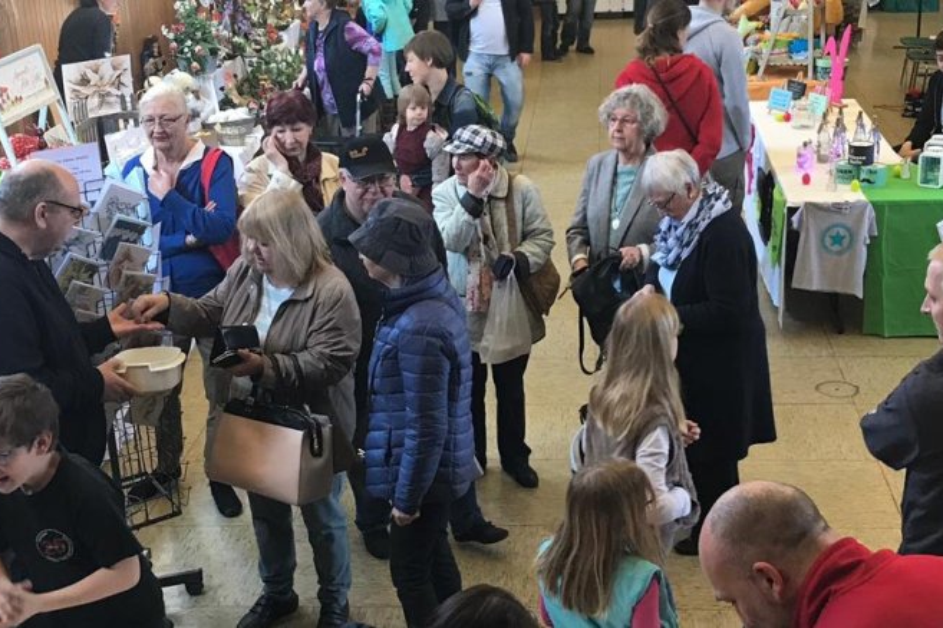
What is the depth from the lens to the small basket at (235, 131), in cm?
716.0
